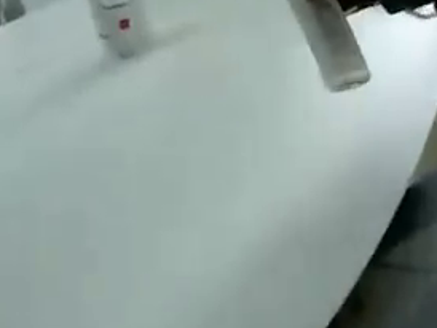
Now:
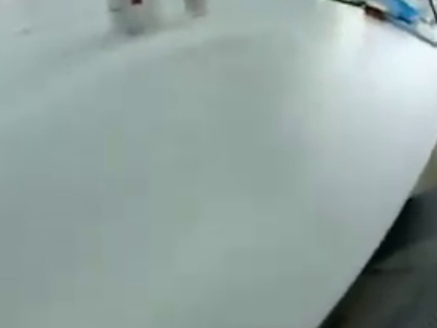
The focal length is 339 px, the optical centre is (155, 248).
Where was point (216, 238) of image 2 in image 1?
[223, 253]
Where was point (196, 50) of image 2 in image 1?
[188, 67]
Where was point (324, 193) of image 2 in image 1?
[322, 195]
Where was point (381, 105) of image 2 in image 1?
[373, 95]
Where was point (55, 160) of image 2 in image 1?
[69, 197]
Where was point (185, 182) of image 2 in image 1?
[191, 204]
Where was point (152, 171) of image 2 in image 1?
[159, 197]
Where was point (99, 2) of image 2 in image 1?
[88, 29]
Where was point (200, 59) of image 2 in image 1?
[192, 76]
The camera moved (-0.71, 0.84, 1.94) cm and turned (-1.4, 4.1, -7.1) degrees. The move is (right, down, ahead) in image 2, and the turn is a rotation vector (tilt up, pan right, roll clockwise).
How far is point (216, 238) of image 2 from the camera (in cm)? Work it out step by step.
In image 1: (223, 253)
Lens distortion: small
Corrected for the turn = (223, 253) rotated by (1.4, -4.1, 7.1) degrees = (198, 252)
Parallax in x = 198 − 216 = -18 px
Pixels from centre = 198 − 155 = 43 px
Depth = (focal length × move right − pixels from centre × move ahead) ÷ parallax = (339 × (-0.71) − 43 × 1.94) ÷ (-18) = (-240.69 − 83.42) ÷ (-18) = -324.11 ÷ (-18) = 18.0 cm
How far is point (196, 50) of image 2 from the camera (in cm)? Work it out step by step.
In image 1: (188, 67)
Lens distortion: too large to triangulate
Depth by eye ≈ 35.0 cm
